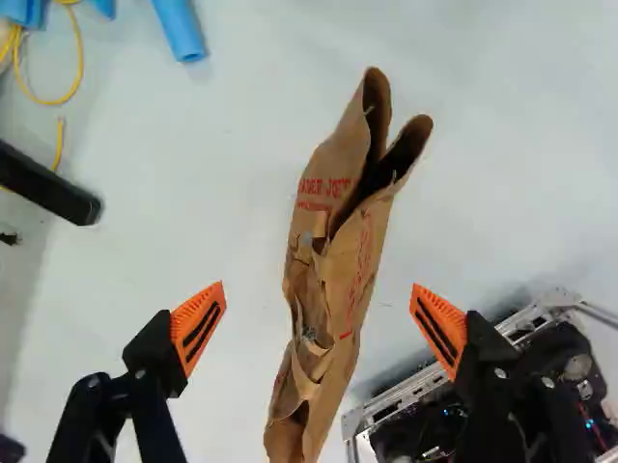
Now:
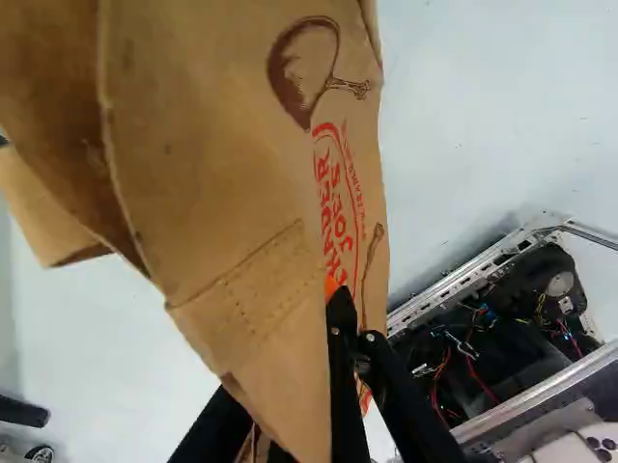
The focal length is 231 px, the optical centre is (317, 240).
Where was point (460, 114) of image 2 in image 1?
[469, 193]
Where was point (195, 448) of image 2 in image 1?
on the gripper
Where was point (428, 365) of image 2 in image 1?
[440, 448]
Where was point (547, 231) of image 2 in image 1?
[561, 309]
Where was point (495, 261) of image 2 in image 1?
[511, 336]
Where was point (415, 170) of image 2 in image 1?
[427, 239]
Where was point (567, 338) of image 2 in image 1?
[589, 426]
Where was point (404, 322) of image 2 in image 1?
[415, 395]
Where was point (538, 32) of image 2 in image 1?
[539, 129]
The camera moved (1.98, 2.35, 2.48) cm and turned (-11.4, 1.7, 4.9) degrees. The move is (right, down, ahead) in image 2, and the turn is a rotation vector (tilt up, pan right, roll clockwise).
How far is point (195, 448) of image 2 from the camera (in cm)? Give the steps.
Same point in image 1: it moves with the camera, so can't triangulate
Depth by eye ≈ 7.8 cm
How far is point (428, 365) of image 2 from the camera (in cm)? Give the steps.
Same point in image 1: (440, 448)
Lens distortion: too large to triangulate
Depth by eye ≈ 48.8 cm
